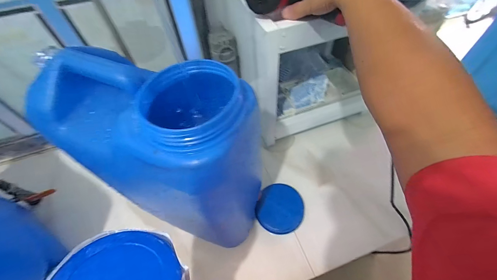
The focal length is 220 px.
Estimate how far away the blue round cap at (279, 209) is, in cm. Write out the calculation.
Opposite edges: (279, 183), (279, 234)
True span ≈ 12.8 cm
Apparent span = 234 - 183 = 51 px
Distance from the camera = focal length × true span / apparent span = 220 × 12.8 / 51 = 55.2 cm
